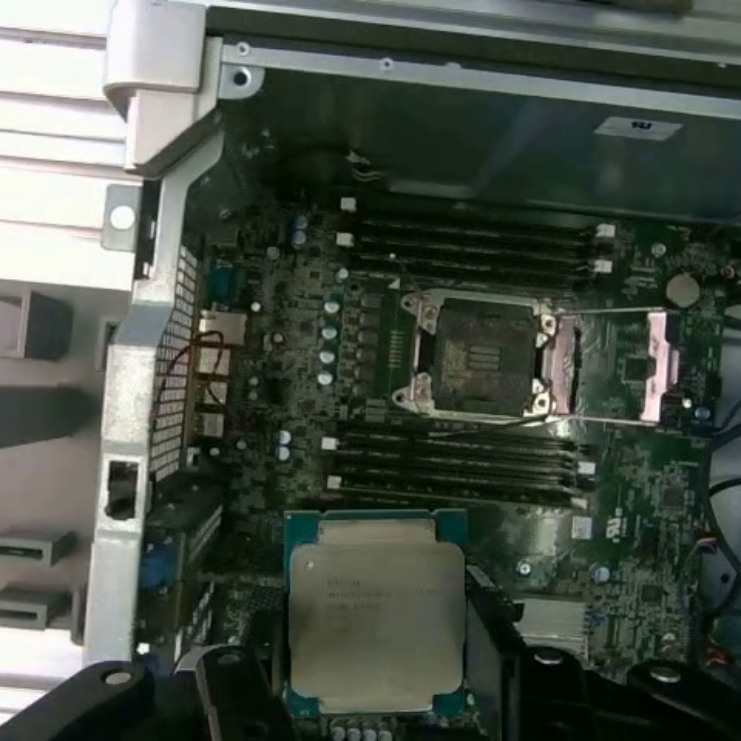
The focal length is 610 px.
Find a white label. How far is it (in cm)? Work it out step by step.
Location: (613, 127)
Endpoints: (603, 124), (674, 133)
Span in the image = sqrt((674 - 603)^2 + (133 - 124)^2) = 72 px
True span: about 3.0 cm
Depth = focal length * true span / span in the image = 610 * 3.0 / 72 = 25.4 cm
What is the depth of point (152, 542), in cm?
24.6
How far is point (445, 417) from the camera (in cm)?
36.2
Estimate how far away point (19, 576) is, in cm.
36.4
